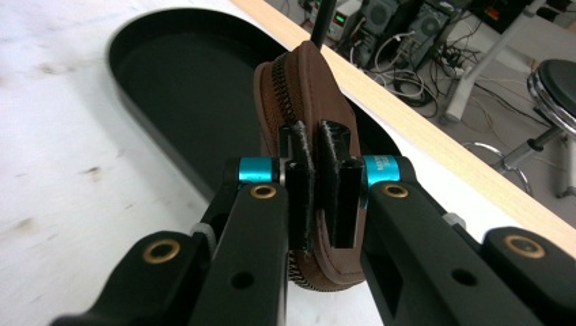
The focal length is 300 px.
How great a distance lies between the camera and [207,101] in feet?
0.899

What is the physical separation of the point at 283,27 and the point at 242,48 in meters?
0.096

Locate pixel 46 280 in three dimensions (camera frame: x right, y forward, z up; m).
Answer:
(-0.140, 0.170, -0.068)

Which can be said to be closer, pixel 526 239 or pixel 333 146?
pixel 526 239

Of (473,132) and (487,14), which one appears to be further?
(487,14)

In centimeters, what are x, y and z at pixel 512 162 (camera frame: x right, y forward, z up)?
(71.4, 92.9, 0.1)

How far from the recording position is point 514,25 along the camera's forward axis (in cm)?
126.9

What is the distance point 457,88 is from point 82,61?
1572mm

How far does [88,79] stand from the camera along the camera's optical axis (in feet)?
0.855

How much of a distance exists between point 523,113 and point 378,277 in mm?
1949

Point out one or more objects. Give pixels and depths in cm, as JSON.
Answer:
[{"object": "brown zipped pouch", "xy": [307, 93], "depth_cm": 11.5}]

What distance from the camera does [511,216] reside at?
0.902ft

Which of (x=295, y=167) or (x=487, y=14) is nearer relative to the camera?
(x=295, y=167)

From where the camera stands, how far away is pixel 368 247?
82mm

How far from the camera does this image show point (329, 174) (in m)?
0.091

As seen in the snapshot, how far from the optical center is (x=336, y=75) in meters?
0.367

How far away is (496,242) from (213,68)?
29.1 cm

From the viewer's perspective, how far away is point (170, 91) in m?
0.270
